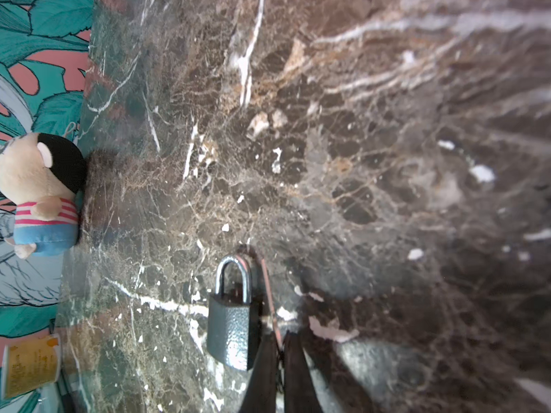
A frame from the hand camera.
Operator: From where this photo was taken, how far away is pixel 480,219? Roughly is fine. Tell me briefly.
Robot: Roughly 66 mm from the viewpoint.
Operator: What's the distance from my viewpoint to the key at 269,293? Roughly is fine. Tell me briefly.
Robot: About 114 mm from the camera.
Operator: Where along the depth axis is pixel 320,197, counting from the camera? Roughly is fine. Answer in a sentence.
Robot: The camera is 101 mm from pixel 320,197.
